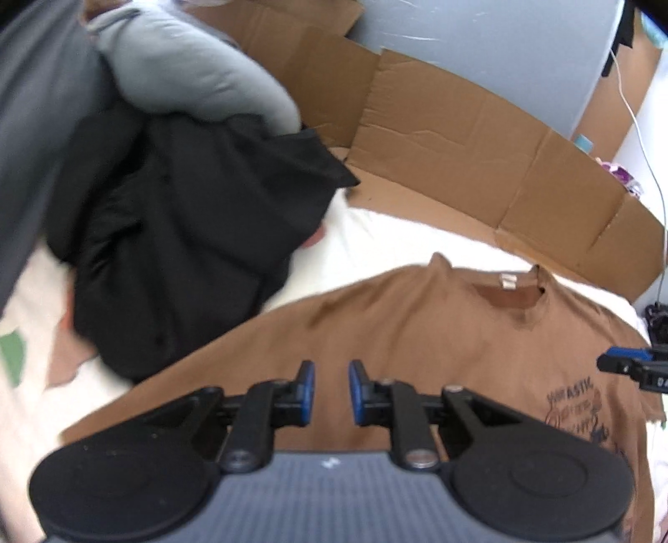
> What's the distance from my viewpoint to the point at (278, 169)?
About 224 millimetres.
> Under 210 millimetres from the camera, the brown tee at (418, 334)?
No.
> What's the camera depth reading for the point at (223, 381)?
About 188 millimetres.
> Relative to the white bed at (376, 238), how far back does the point at (466, 207) sit?
About 158 millimetres.
> Quick sanity check: the point at (432, 62) more than 800 millimetres out from the camera?
No.
> closer to camera: the point at (378, 256) or the point at (134, 171)?
The point at (134, 171).
> Report the depth value at the point at (466, 512).
About 42 millimetres.
